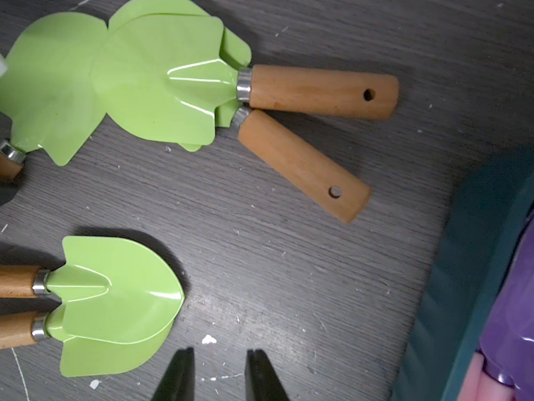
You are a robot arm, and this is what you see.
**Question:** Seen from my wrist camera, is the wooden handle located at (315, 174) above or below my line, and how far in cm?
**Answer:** up: 2.6 centimeters

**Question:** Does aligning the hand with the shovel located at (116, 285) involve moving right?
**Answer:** no

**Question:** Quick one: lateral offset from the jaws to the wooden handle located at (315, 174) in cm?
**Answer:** right: 4.6 centimeters

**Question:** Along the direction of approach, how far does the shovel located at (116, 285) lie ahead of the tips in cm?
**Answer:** 10.6 centimeters

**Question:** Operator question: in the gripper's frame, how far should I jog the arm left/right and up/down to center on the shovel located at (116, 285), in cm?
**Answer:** left: 8.3 centimeters, down: 6.6 centimeters

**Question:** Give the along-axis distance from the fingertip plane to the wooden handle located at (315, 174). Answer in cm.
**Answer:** 8.3 centimeters

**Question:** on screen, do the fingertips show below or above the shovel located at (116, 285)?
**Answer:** below

